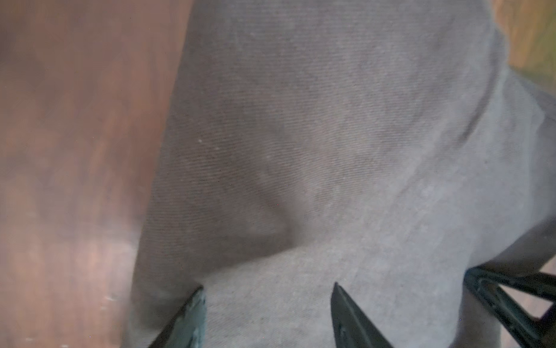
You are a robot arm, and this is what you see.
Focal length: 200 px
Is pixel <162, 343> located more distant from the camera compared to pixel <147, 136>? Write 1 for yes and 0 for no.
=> 0
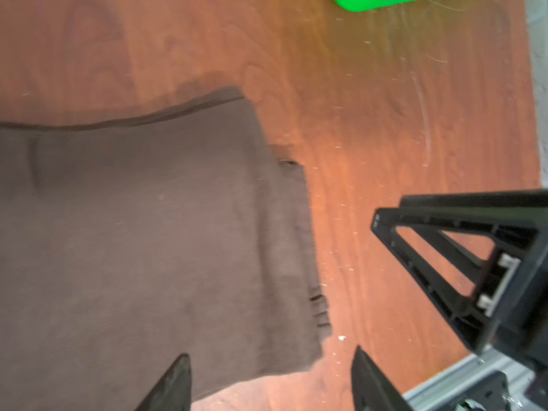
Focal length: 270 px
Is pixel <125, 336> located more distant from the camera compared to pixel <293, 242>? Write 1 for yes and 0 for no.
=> 0
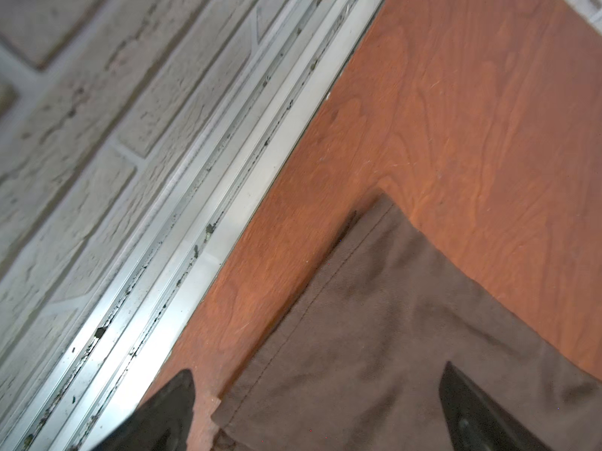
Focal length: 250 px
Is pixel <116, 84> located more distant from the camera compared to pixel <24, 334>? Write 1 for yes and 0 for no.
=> 0
